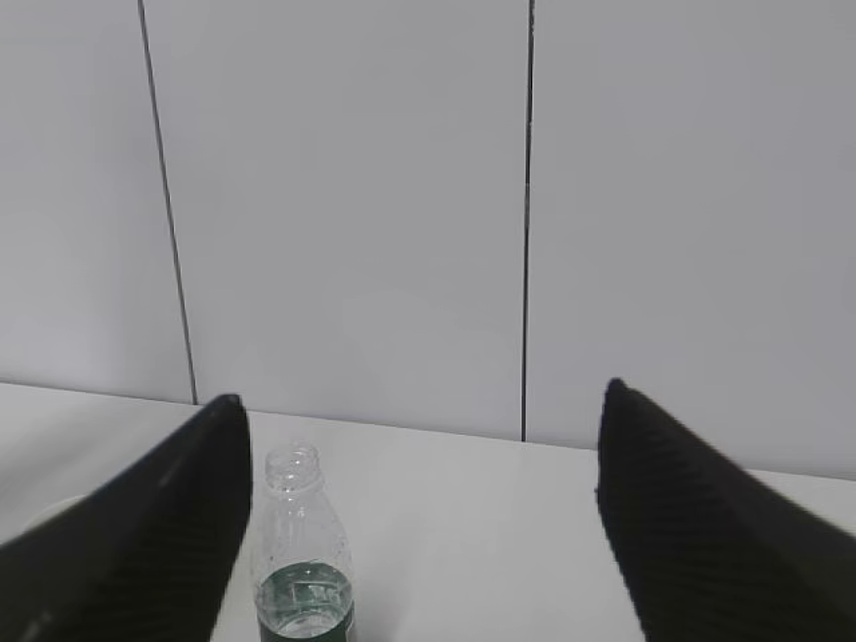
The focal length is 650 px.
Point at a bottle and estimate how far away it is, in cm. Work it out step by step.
Position in the image: (301, 555)
Edges: (254, 545), (347, 541)
Apparent size = √((347 - 254)² + (545 - 541)²) = 93 px
Actual size ≈ 5.3 cm
Depth = focal length × actual size / apparent size = 650 × 5.3 / 93 = 37.0 cm
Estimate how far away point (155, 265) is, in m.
0.78
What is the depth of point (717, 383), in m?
0.65
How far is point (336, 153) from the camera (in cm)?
67.2
